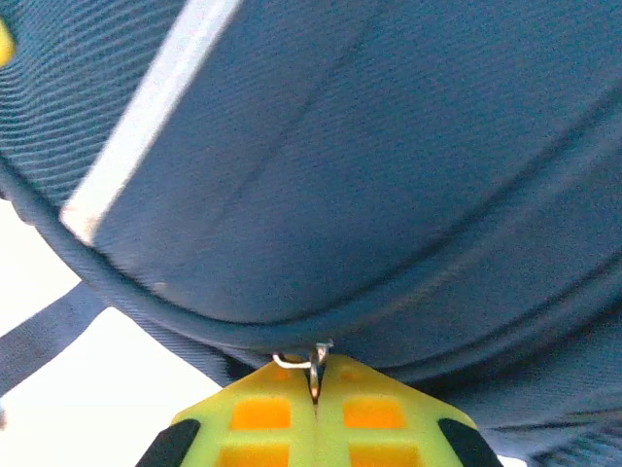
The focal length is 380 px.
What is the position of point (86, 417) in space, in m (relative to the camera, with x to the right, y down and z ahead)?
(-0.113, 0.090, 0.188)

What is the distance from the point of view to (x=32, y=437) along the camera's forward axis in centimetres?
19.2

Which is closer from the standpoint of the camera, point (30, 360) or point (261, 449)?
point (261, 449)

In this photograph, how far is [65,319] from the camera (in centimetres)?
19.2

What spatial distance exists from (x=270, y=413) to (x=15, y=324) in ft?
0.647

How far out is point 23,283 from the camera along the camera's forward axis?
19.9 centimetres

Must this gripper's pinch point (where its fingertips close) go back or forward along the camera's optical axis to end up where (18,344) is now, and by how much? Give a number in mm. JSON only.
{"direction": "forward", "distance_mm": 99}

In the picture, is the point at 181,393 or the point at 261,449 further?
the point at 181,393

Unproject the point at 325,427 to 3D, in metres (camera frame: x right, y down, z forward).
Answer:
(0.002, 0.031, 0.061)

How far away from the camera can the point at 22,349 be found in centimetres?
19.2

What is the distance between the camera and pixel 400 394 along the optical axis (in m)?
0.072

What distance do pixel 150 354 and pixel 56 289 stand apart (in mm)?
62

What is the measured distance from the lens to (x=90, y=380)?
0.621ft

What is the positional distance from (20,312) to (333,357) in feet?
0.633

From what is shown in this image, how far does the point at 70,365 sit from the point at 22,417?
3.8 cm

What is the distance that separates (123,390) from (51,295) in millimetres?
63

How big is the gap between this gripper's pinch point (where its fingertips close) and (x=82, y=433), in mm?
163

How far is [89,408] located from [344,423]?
17.9 centimetres

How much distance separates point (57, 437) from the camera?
190 mm

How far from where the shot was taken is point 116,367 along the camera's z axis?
18.8cm

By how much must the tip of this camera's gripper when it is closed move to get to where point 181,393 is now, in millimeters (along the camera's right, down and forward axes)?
(-64, 40, 88)

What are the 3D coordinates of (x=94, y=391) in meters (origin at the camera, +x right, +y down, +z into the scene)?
(-0.109, 0.077, 0.188)

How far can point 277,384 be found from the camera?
0.076m
